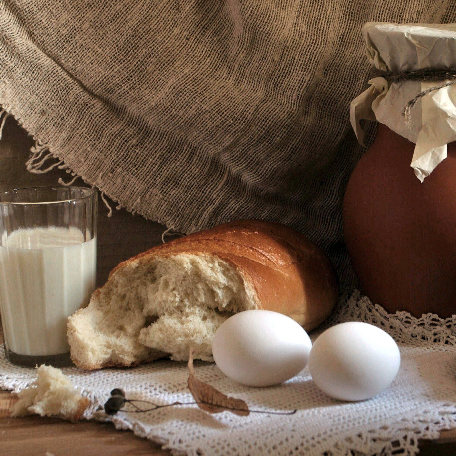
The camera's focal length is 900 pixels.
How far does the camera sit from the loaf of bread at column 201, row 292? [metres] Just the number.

0.595

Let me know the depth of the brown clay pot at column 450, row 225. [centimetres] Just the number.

58.1

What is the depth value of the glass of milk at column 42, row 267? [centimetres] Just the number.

57.6

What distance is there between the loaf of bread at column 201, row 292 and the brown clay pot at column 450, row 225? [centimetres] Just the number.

16.9

